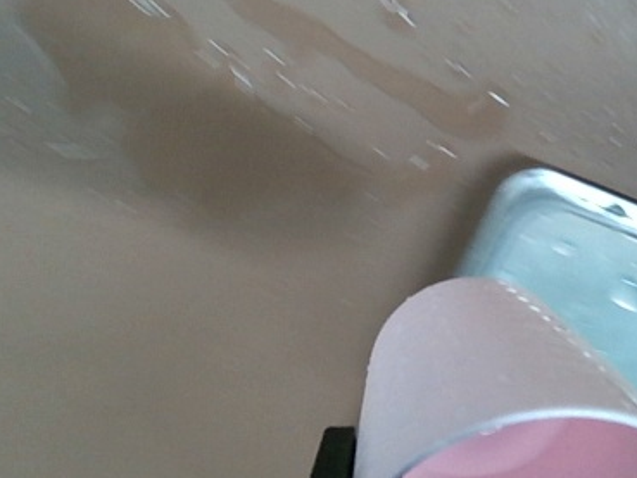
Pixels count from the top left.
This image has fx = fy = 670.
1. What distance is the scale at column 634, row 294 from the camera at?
about 11.5 in
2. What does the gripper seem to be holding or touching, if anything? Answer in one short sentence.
A black tip, probably part of the gripper, seems to be touching a pink, hollow, cup-like object.
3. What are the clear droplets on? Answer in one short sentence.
Clear droplets are on the beige-brown surface.
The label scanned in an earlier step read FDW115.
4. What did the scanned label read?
FDW115
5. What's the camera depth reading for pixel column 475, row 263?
about 12.0 in
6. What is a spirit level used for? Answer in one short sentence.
It is used to check whether a surface is level or upright.
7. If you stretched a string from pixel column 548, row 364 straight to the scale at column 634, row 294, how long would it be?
about 7.6 in
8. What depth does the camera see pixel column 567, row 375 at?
about 4.8 in
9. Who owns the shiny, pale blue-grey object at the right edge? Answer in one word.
Unknown
